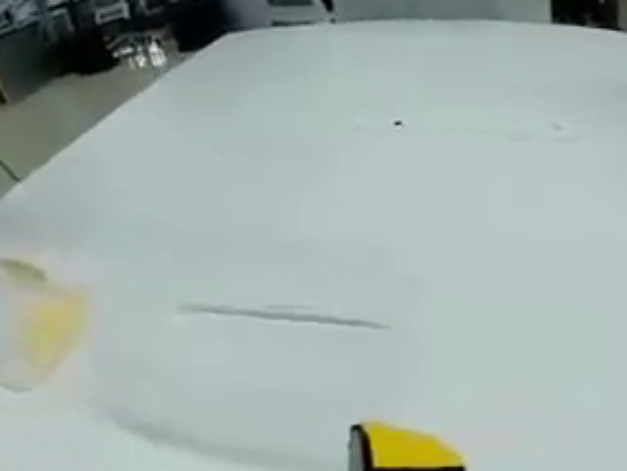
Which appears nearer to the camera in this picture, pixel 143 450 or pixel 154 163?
pixel 143 450

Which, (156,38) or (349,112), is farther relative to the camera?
(156,38)

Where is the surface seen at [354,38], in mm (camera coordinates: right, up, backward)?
(106, 407, -917)

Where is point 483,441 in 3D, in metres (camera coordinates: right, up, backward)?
(0.104, -0.113, -0.231)

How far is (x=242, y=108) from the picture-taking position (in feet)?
2.14

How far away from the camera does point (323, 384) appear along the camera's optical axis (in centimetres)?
27.5

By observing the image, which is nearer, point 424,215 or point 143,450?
point 143,450

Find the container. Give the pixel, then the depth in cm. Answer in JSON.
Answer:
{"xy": [7, 316], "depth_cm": 33.2}

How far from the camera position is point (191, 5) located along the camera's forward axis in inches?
136.06

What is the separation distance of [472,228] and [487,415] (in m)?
0.17

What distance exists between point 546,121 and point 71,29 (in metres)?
4.61

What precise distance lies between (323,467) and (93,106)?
3.21 m

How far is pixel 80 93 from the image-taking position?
10.611 ft

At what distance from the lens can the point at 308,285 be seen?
34.6cm

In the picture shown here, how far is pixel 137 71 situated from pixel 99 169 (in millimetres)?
3347

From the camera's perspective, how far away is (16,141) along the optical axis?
2.58 meters

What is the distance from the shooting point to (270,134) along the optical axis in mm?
568

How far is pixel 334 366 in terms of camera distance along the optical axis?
285 millimetres
